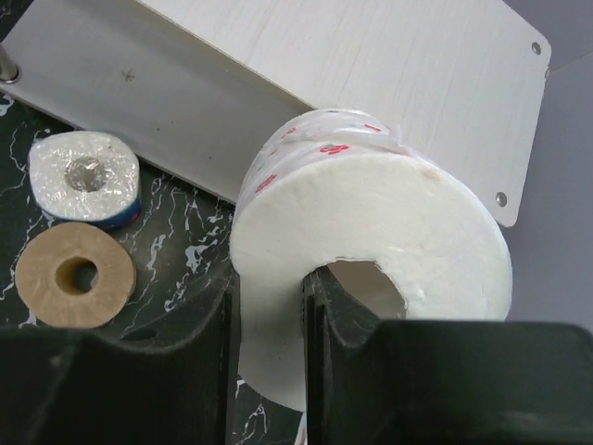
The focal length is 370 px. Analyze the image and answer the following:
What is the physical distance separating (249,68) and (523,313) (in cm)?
34.1

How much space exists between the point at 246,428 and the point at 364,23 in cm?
52.7

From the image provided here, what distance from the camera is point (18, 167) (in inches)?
18.25

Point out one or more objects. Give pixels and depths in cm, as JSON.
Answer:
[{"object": "plastic-wrapped roll", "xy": [83, 176], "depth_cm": 39.2}]

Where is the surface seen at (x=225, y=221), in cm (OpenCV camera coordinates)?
(-10.9, -0.7, 55.4)

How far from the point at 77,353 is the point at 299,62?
234mm

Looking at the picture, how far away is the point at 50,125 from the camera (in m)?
0.484

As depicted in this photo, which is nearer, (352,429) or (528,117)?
(352,429)

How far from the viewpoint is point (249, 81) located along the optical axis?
23.1 cm

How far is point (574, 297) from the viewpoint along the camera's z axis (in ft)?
1.051

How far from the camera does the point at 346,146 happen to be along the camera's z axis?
0.114 m

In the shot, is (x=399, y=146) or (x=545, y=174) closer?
(x=399, y=146)

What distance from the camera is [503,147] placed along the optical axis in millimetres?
295

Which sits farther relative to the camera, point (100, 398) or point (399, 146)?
point (399, 146)

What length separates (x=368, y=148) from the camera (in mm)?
110

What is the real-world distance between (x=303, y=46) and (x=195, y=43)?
0.069 metres

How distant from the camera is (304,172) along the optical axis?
0.353 feet

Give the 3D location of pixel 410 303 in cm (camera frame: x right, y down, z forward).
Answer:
(4.0, 2.7, 12.8)
